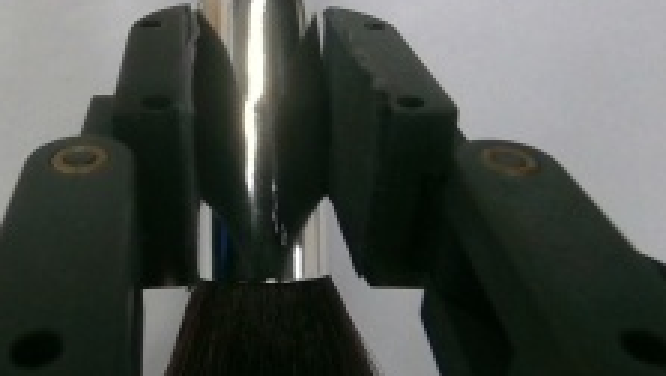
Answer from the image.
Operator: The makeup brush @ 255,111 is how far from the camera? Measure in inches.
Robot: 3.5 inches.
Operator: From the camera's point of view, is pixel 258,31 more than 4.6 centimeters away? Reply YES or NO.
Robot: YES.
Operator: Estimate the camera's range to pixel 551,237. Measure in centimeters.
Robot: 7.1 centimeters.
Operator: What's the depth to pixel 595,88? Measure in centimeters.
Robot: 16.7 centimeters.
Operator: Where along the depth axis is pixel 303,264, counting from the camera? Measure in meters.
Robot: 0.089 meters.
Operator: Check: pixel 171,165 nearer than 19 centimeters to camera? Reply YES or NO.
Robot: YES.
